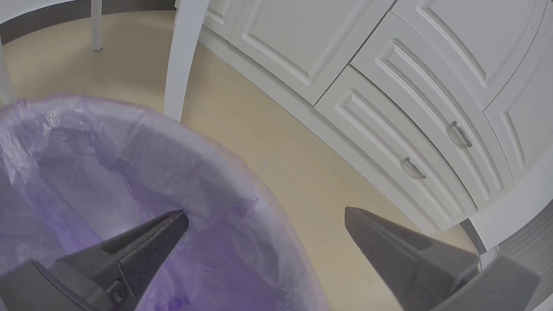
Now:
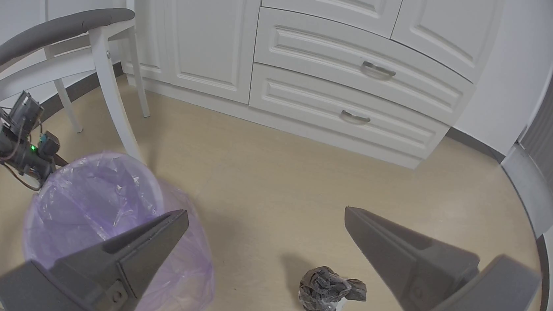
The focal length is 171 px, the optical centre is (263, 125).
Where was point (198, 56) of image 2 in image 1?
[283, 26]
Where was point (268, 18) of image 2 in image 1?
[391, 27]
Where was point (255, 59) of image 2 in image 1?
[352, 62]
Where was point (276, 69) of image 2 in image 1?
[369, 84]
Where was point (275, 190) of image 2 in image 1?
[320, 220]
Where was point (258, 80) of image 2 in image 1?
[341, 85]
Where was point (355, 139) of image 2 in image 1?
[399, 189]
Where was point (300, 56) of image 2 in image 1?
[402, 84]
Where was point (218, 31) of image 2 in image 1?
[325, 9]
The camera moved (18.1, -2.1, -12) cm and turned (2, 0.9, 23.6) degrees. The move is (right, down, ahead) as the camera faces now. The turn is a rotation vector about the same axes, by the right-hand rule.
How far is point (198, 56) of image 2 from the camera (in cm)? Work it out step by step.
Match in image 1: (283, 26)
Lens distortion: too large to triangulate
Depth by eye ≈ 61.9 cm
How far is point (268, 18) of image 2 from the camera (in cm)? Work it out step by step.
Match in image 1: (391, 27)
Lens distortion: too large to triangulate
Depth by eye ≈ 47.2 cm
